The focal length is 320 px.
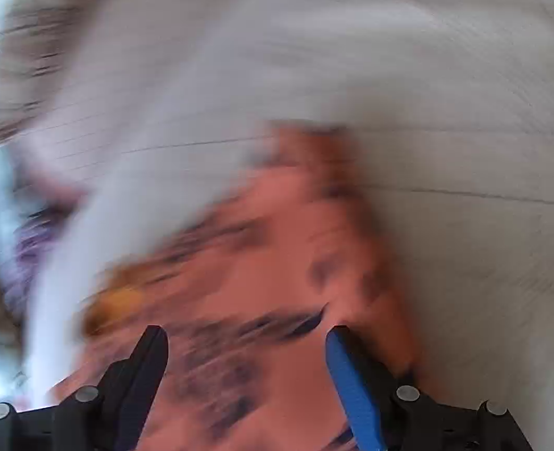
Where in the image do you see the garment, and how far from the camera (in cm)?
[265,254], 16.9 cm

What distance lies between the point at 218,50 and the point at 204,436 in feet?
1.287

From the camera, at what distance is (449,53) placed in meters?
0.150

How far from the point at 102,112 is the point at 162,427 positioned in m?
0.570

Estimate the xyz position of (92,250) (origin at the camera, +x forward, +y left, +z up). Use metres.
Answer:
(0.464, 0.299, -0.039)

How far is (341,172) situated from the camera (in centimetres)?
16.8

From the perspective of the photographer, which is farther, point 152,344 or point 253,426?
point 253,426

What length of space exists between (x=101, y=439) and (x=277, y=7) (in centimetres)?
37.2

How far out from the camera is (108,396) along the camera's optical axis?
0.072m

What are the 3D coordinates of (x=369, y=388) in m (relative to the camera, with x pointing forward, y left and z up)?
(0.082, -0.028, -0.046)

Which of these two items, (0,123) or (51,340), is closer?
(0,123)

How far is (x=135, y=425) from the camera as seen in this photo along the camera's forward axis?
73mm

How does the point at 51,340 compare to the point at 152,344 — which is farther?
the point at 51,340

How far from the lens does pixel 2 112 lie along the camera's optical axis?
41.4 centimetres

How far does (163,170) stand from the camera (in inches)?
13.73

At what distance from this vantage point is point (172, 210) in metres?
0.306

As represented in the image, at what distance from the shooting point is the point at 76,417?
58 mm

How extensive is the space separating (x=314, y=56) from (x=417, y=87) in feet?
0.323
